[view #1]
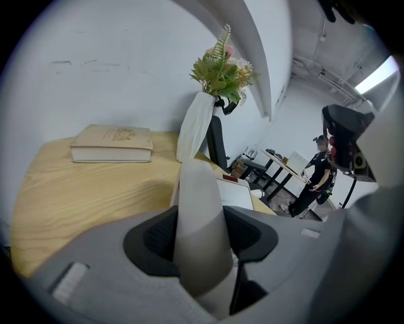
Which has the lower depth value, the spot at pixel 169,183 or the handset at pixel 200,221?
the handset at pixel 200,221
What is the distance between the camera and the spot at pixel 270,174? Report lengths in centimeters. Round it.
284 centimeters
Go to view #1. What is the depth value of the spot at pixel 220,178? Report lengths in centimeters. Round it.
19 centimeters
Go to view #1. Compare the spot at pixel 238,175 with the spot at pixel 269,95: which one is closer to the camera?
the spot at pixel 269,95
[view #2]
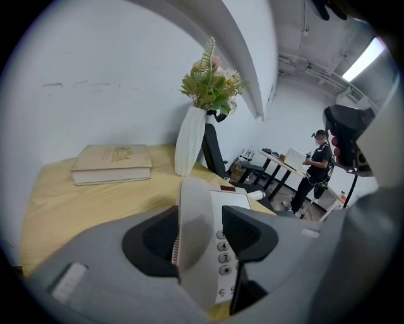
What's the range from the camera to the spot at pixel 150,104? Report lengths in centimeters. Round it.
35 centimeters
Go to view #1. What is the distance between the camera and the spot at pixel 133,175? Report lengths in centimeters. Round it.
19 centimeters
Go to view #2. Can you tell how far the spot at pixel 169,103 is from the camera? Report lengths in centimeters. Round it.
42 centimeters
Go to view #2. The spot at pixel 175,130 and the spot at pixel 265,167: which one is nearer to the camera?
the spot at pixel 175,130
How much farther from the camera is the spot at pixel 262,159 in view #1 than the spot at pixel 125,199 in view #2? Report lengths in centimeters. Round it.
272 centimeters
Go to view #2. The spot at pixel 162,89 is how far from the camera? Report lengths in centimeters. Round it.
36 centimeters
